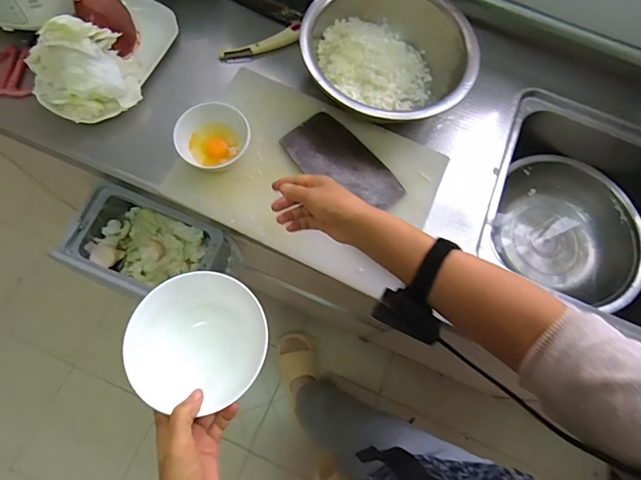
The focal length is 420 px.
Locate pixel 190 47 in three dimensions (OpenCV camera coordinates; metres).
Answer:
(-0.262, -0.389, 0.818)

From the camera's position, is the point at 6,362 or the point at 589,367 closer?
the point at 589,367

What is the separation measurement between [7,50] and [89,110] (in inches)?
10.31

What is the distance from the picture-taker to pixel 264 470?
54.61 inches

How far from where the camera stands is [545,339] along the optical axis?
14.64 inches

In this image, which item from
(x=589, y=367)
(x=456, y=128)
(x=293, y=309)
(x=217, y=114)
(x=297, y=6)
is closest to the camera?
(x=589, y=367)

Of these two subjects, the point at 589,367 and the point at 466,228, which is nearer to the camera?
the point at 589,367

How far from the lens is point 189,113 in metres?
0.65

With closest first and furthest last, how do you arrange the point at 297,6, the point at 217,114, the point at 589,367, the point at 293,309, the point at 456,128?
the point at 589,367 → the point at 217,114 → the point at 456,128 → the point at 297,6 → the point at 293,309

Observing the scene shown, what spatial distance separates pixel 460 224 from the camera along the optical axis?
0.70 metres

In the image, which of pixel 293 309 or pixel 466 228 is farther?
pixel 293 309

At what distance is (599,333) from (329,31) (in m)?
0.67

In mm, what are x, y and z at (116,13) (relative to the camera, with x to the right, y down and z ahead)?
(-362, -403, 716)

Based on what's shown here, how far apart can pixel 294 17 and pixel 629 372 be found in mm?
793

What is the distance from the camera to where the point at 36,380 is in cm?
144.4

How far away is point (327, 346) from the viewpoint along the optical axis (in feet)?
4.57

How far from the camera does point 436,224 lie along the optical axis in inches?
27.65

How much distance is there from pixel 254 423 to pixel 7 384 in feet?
2.83

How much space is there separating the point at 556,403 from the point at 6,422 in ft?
5.55

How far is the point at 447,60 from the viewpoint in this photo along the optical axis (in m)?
0.76

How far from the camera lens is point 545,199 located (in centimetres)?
92.9

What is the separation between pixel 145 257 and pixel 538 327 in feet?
2.24

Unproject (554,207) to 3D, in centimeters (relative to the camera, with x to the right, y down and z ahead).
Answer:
(51.4, -7.5, 92.6)
